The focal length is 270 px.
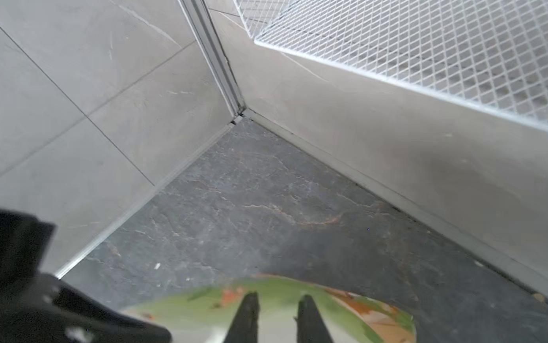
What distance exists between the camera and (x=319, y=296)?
0.484ft

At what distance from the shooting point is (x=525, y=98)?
11.6 cm

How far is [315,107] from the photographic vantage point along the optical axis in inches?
17.37

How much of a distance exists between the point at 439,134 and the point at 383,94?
0.075m

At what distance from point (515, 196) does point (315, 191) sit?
266 mm

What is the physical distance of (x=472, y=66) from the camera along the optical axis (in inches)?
5.34

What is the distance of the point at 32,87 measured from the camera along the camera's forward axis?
0.435m

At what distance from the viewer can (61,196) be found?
0.534 m

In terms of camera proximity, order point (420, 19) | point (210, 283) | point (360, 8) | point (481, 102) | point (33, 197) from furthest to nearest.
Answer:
point (33, 197)
point (210, 283)
point (360, 8)
point (420, 19)
point (481, 102)

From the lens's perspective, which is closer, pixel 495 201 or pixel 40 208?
pixel 495 201

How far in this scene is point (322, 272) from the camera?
38.6cm

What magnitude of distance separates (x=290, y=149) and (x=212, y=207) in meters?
0.185

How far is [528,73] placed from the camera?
12.3 cm

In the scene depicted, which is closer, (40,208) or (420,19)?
(420,19)

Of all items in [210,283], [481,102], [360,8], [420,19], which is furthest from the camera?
[210,283]

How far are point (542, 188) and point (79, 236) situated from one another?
738mm

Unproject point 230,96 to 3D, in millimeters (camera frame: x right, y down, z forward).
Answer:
(-109, -177, 661)

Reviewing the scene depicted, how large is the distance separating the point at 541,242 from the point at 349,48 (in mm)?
292

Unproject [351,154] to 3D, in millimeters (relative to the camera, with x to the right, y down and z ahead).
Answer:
(131, -28, 445)

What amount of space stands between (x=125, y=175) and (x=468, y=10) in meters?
0.637

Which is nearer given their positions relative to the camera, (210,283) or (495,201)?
(495,201)

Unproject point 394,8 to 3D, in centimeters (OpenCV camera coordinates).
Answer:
(9.2, -11.6, 19.3)

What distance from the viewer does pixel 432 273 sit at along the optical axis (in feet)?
1.135
